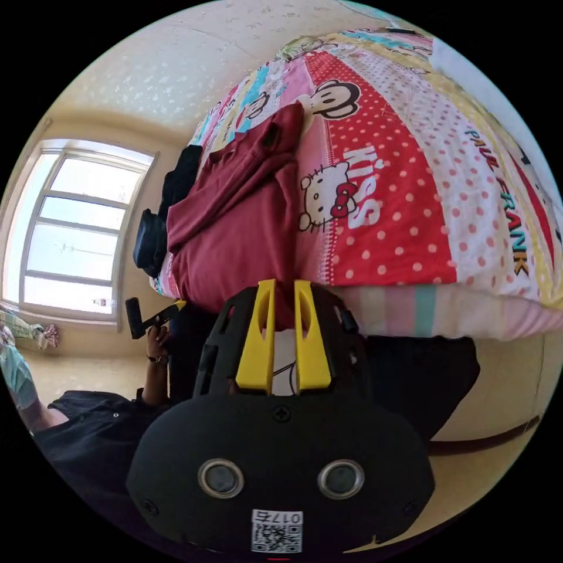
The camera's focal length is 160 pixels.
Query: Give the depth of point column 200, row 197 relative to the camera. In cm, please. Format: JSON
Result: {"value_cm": 34.6}
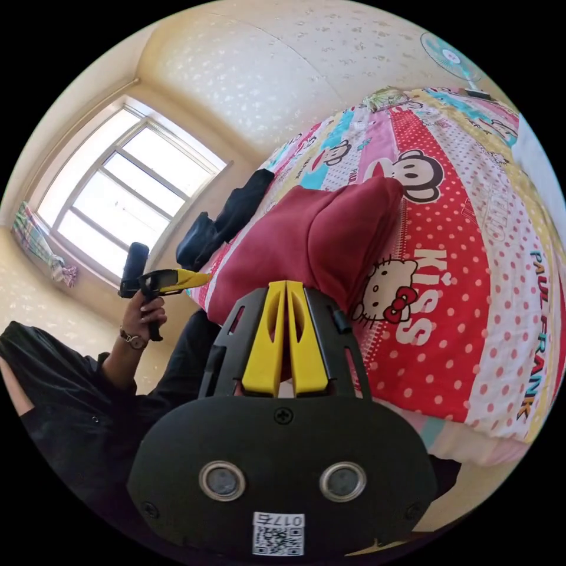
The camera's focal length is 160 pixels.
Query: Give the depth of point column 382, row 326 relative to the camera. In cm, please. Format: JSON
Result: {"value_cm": 13.7}
